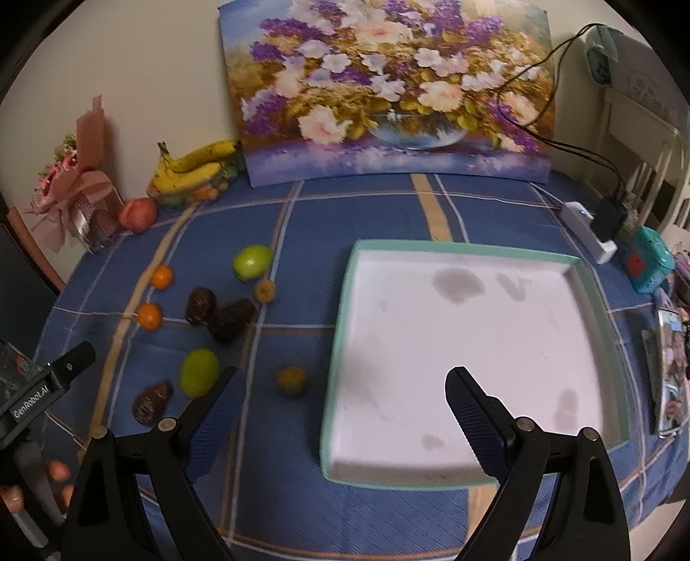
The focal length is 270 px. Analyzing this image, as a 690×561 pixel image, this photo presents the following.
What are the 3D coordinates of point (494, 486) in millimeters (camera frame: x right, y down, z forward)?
(122, 154, 146)

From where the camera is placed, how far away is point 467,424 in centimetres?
8.3

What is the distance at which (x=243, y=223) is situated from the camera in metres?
0.376

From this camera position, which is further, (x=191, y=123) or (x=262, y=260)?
(x=191, y=123)

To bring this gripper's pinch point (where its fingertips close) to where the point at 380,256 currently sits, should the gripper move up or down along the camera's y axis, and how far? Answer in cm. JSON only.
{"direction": "up", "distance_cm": 8.1}

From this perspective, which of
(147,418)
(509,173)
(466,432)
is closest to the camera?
(466,432)

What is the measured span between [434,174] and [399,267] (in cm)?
24.1

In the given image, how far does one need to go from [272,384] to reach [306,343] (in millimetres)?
51

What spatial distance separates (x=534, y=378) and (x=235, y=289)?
0.338m

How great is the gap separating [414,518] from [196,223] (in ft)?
1.647

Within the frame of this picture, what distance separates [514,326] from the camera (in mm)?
226

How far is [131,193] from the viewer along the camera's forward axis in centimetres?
51.1

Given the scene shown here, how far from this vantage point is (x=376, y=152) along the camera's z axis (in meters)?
0.395

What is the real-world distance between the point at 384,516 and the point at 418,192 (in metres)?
0.405

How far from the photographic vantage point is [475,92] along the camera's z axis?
0.298 meters

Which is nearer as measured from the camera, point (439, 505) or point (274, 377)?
point (439, 505)

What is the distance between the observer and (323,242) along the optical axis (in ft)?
1.064

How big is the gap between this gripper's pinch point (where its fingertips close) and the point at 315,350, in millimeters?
118

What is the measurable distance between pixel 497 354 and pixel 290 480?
0.213 metres

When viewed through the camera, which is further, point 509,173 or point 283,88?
point 509,173

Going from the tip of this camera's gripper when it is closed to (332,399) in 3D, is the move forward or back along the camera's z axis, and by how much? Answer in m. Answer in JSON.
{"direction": "forward", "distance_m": 0.061}

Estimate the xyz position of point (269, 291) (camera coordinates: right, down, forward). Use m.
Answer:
(-0.078, -0.005, 0.271)

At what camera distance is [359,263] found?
290 mm

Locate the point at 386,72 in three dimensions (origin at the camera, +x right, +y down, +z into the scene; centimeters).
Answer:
(6.7, -35.0, 29.9)

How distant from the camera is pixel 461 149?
37.2cm

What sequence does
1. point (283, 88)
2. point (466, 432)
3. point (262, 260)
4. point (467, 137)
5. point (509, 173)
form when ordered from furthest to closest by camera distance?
point (509, 173) > point (467, 137) > point (283, 88) > point (262, 260) > point (466, 432)

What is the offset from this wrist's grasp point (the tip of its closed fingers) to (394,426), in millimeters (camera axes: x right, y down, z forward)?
(39, 67, 62)
